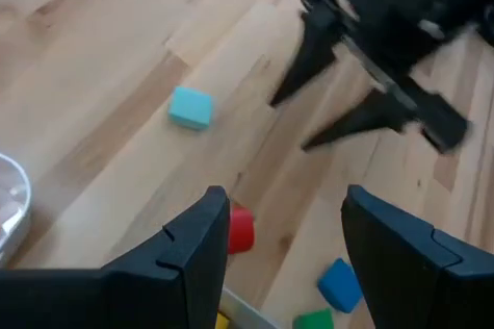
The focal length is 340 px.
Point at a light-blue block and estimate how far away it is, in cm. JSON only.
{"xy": [191, 106], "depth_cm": 30.3}
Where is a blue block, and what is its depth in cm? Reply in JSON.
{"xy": [339, 288], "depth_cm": 30.4}
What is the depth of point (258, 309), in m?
0.286
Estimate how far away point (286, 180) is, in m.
0.341
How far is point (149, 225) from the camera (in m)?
0.271
